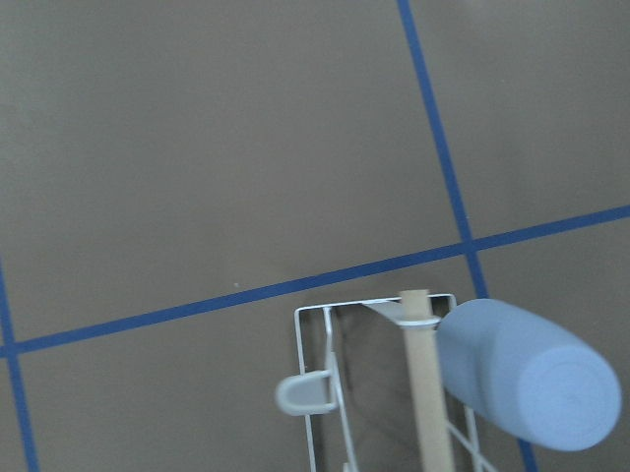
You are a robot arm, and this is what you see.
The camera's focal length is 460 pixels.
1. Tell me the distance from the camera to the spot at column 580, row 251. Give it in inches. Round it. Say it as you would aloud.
Fifteen inches
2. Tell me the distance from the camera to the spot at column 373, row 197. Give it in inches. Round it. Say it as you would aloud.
Sixteen inches
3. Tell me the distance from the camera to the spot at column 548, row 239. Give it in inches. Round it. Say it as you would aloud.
Fifteen inches
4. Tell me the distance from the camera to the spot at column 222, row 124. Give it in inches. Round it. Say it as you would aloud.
Sixteen inches
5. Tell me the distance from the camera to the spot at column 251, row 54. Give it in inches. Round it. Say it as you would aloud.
Sixteen inches
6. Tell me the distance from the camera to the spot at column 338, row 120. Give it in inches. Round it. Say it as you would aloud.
Sixteen inches
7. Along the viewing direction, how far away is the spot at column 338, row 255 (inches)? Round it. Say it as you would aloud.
Sixteen inches
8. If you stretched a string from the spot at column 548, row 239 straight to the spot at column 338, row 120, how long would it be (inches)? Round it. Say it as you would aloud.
Eight inches
